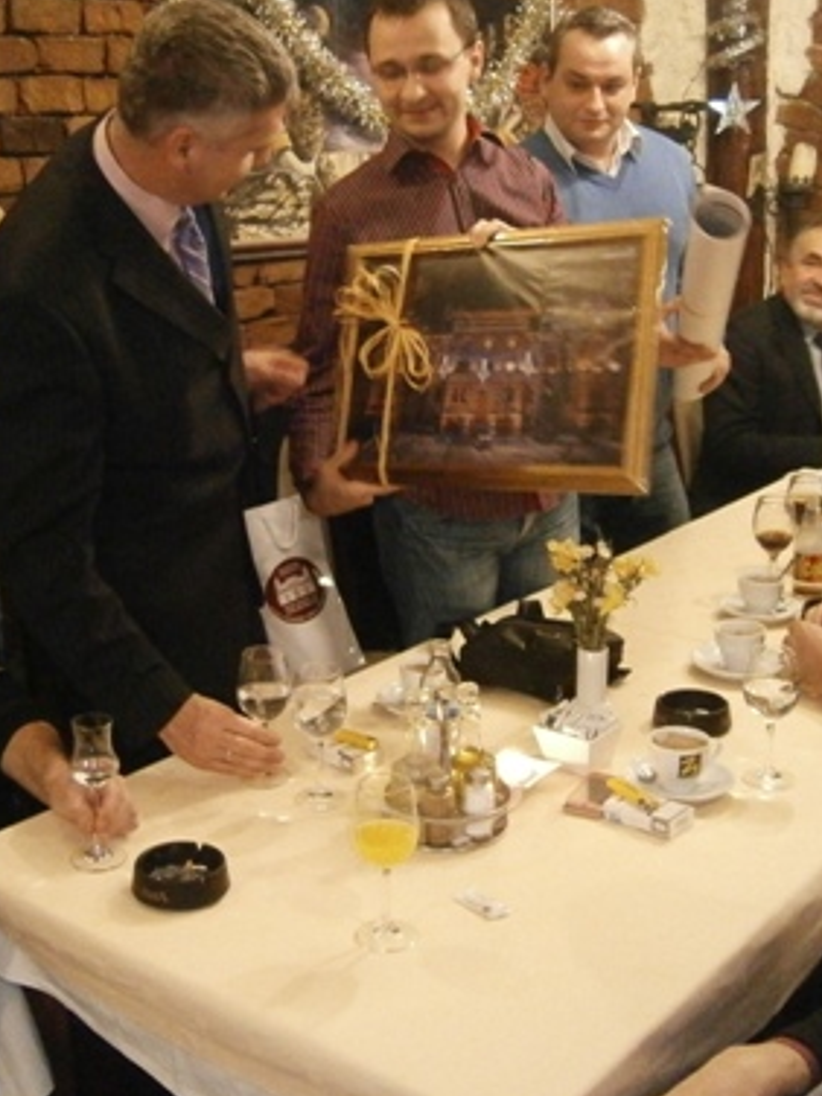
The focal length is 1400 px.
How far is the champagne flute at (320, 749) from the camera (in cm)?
167.8
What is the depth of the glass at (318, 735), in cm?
167.8
